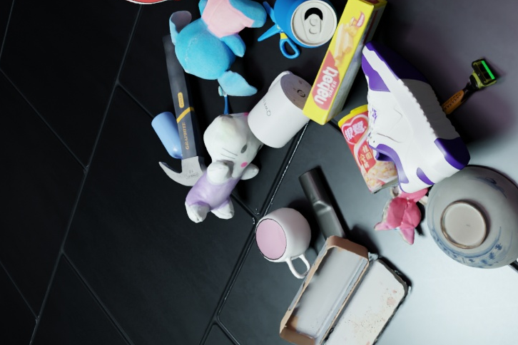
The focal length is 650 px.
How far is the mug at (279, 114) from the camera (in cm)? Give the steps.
Opposite edges: (305, 80), (259, 141)
Real size ~ 12.9 cm
Size in the image = sqrt((305 - 259)**2 + (141 - 80)**2) = 76 px
Depth = focal length * real size / size in the image = 650 * 12.9 / 76 = 110.3 cm
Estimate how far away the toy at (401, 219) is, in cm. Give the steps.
Opposite edges: (426, 188), (408, 244)
Real size ~ 8.8 cm
Size in the image = sqrt((426 - 408)**2 + (244 - 188)**2) = 59 px
Depth = focal length * real size / size in the image = 650 * 8.8 / 59 = 96.9 cm
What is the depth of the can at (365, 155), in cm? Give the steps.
Opposite edges: (350, 110), (386, 187)
Real size ~ 12.9 cm
Size in the image = sqrt((386 - 350)**2 + (187 - 110)**2) = 85 px
Depth = focal length * real size / size in the image = 650 * 12.9 / 85 = 98.6 cm
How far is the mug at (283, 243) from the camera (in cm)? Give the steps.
Opposite edges: (295, 209), (295, 276)
Real size ~ 11.5 cm
Size in the image = 276 - 209 = 67 px
Depth = focal length * real size / size in the image = 650 * 11.5 / 67 = 111.6 cm
